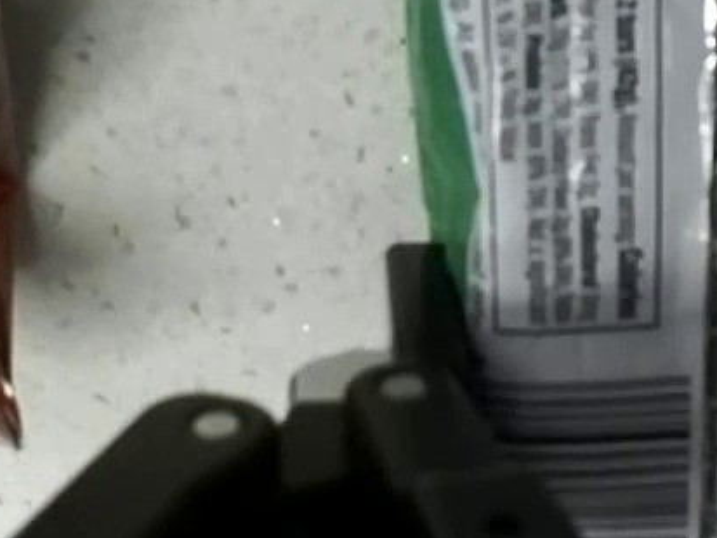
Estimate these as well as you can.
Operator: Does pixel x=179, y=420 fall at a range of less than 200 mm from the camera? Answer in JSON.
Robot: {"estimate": true}
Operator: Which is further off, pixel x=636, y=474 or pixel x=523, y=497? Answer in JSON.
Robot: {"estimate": "pixel x=636, y=474"}
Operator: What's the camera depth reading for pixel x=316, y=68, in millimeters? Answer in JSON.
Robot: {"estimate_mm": 228}
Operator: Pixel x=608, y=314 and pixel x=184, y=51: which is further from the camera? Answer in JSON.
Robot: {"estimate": "pixel x=184, y=51"}
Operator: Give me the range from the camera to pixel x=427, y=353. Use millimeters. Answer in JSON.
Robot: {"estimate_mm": 140}
